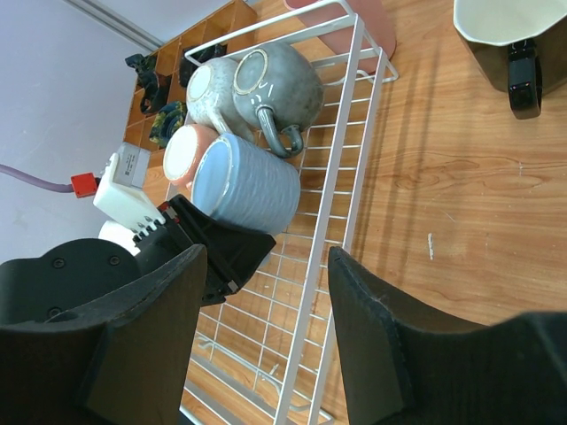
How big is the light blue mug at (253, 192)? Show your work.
Actual size ≈ 11.8 cm
Opposite edges: (199, 164), (294, 213)
Apparent size = √((294 − 199)² + (213 − 164)²) = 107 px
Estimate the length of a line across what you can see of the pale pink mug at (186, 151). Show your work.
Actual size ≈ 8.0 cm
Opposite edges: (170, 181), (201, 124)
Apparent size = √((201 − 170)² + (181 − 124)²) = 65 px
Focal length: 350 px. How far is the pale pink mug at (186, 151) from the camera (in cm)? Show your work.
Distance = focal length × actual size / apparent size = 350 × 8.0 / 65 = 43.1 cm
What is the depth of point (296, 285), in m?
0.433
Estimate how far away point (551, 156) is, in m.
0.290
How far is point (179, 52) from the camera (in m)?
0.697
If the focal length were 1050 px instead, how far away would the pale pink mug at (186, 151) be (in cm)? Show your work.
Distance = focal length × actual size / apparent size = 1050 × 8.0 / 65 = 129.2 cm
